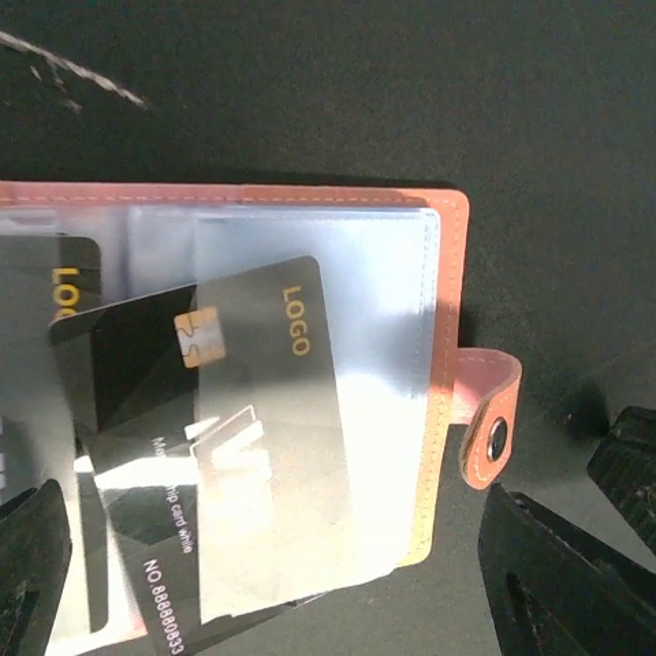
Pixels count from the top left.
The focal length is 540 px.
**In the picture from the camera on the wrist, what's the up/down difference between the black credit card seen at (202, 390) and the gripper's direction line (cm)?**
up by 1.3 cm

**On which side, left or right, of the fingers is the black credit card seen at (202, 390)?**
left

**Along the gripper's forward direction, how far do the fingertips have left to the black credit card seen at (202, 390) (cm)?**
2.2 cm

